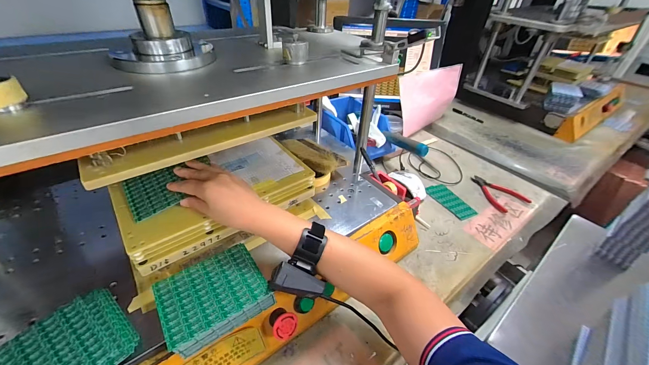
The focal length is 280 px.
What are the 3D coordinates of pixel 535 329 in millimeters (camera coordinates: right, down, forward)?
(450, 314, 589)

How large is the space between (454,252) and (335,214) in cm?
26.8

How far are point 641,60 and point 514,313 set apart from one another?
172.3 centimetres

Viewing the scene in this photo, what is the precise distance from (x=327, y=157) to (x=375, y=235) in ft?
0.641

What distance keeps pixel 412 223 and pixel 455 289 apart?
143 mm

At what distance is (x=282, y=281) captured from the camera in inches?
13.77

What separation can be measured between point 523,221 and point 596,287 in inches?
9.44

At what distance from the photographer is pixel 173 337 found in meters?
0.317

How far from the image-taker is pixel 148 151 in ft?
1.066

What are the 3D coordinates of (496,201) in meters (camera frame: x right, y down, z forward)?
(0.447, 0.049, 0.717)

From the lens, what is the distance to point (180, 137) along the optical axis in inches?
13.64

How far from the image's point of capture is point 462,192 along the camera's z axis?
73.5cm

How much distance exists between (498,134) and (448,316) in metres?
0.929

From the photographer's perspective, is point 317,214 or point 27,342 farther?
point 317,214

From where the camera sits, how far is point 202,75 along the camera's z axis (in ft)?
1.315

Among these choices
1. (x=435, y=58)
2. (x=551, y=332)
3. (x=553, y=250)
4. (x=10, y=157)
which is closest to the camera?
(x=10, y=157)

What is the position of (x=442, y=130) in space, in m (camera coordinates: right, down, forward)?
(0.449, -0.196, 1.046)

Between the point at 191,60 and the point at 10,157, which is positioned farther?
the point at 191,60

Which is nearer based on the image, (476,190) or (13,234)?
(13,234)

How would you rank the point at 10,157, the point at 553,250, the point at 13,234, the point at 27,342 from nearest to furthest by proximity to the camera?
the point at 10,157
the point at 27,342
the point at 13,234
the point at 553,250

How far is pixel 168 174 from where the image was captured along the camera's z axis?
43.6cm

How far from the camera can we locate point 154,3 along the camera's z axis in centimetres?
35.4

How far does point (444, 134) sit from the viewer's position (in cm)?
103.9
